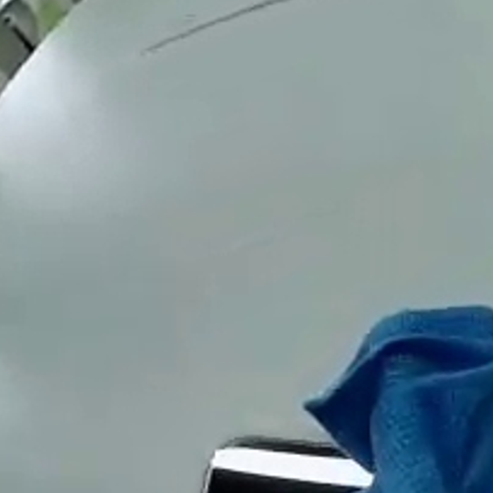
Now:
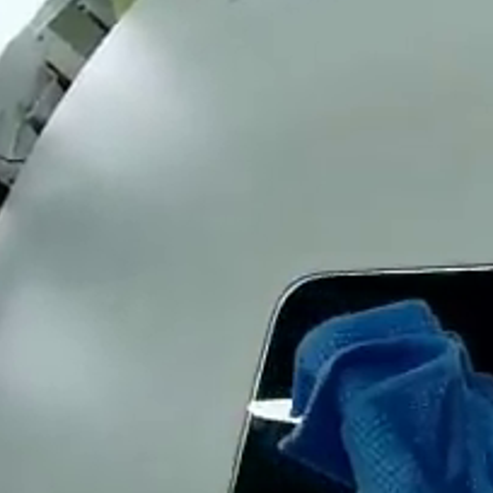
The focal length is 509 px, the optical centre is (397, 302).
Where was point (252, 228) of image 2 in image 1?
[178, 339]
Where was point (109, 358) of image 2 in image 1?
[29, 465]
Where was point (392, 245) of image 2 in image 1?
hidden
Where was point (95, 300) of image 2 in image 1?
[9, 391]
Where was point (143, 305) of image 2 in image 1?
[62, 410]
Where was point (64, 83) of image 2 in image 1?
out of view
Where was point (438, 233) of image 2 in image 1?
hidden
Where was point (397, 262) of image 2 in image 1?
hidden
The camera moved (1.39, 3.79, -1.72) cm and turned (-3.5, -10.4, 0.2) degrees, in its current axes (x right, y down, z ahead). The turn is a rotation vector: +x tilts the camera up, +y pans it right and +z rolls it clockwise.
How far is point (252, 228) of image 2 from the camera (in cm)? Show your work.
Match in image 1: (178, 339)
Lens distortion: too large to triangulate
Depth ≈ 22.9 cm
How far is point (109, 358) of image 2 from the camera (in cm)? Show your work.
Match in image 1: (29, 465)
Lens distortion: too large to triangulate
Depth ≈ 24.6 cm
